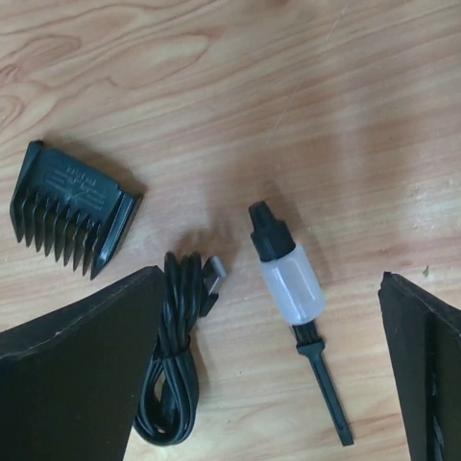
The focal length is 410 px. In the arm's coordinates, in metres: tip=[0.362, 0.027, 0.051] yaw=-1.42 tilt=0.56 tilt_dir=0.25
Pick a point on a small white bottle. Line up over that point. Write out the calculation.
Small white bottle: pixel (286, 269)
Going straight down, the gripper lands at: (275, 258)
Error right in the image ≈ 0.004 m
Error up in the image ≈ -0.004 m
Image right, in the arm's axes = (cos(yaw), sin(yaw)) = (cos(-1.42), sin(-1.42)) = (0.150, -0.989)
Image up, in the arm's axes = (-sin(yaw), cos(yaw)) = (0.989, 0.150)
Move = error right × image right + error up × image up = 0.004 × (0.150, -0.989) + (-0.004) × (0.989, 0.150) = (-0.003, -0.005) m
New position = tip + move = (0.362, 0.027) + (-0.003, -0.005) = (0.359, 0.022) m
Length of the move = √((-0.003)² + (-0.005)²) = 0.006 m
Already lined up (within 0.02 m)? 0.006 < 0.02, so yes
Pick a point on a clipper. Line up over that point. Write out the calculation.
Clipper: pixel (74, 208)
Going straight down, the gripper lands at: (275, 258)
Error right in the image ≈ -0.087 m
Error up in the image ≈ 0.018 m
Image right, in the arm's axes = (cos(yaw), sin(yaw)) = (cos(-1.42), sin(-1.42)) = (0.150, -0.989)
Image up, in the arm's axes = (-sin(yaw), cos(yaw)) = (0.989, 0.150)
Move = error right × image right + error up × image up = -0.087 × (0.150, -0.989) + 0.018 × (0.989, 0.150) = (0.005, 0.089) m
New position = tip + move = (0.362, 0.027) + (0.005, 0.089) = (0.367, 0.116) m
Length of the move = √(0.005² + 0.089²) = 0.089 m
Already lined up (within 0.02 m)? 0.089 ≥ 0.02, so no
